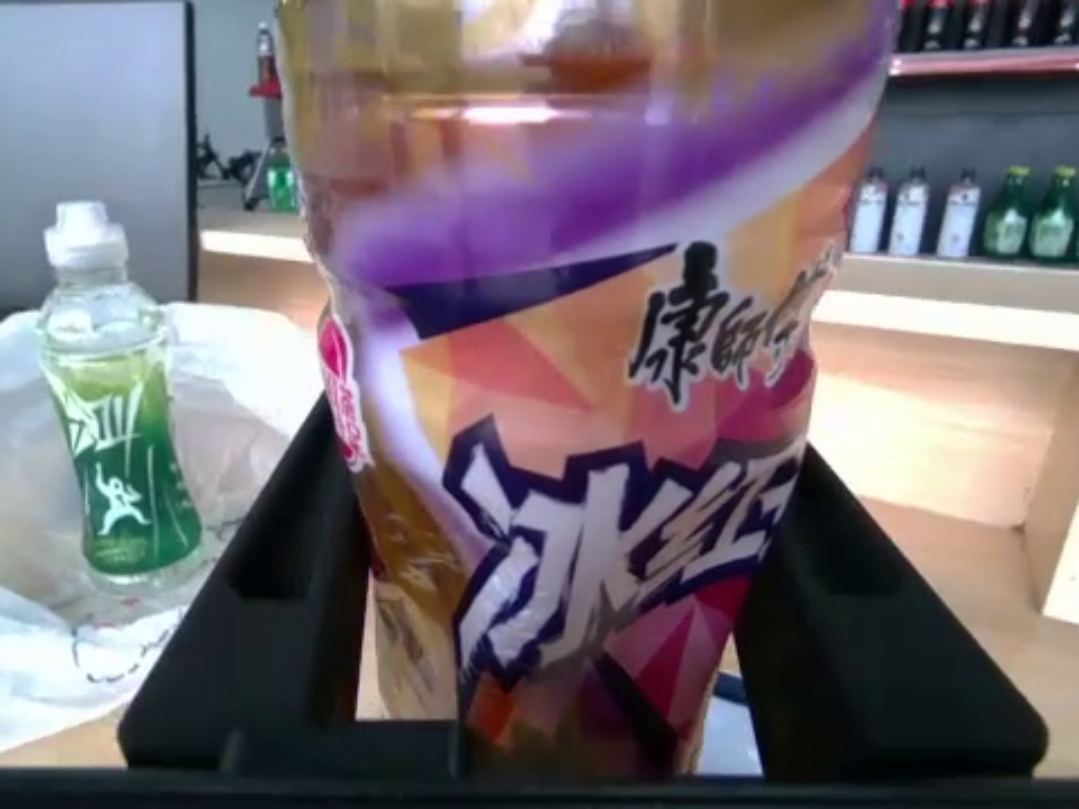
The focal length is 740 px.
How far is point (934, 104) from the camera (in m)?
1.704
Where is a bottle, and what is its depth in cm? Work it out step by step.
Position in the image: (100, 317)
Edge pixels: (80, 202), (146, 590)
Apparent size = sqrt((146 - 80)^2 + (590 - 202)^2) = 394 px
Physical size: about 23.9 cm
Distance from the camera = focal length * physical size / apparent size = 740 * 23.9 / 394 = 44.9 cm
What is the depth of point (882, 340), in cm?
53.2
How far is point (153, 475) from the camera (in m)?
0.455
